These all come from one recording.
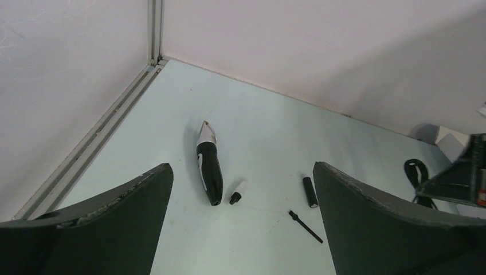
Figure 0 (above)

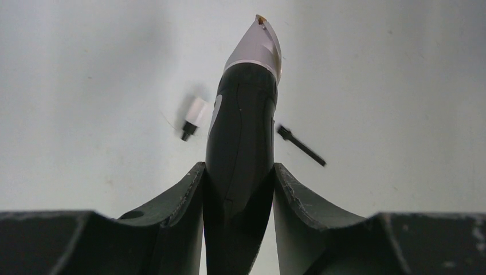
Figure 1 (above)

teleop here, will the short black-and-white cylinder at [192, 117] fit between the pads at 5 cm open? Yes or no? yes
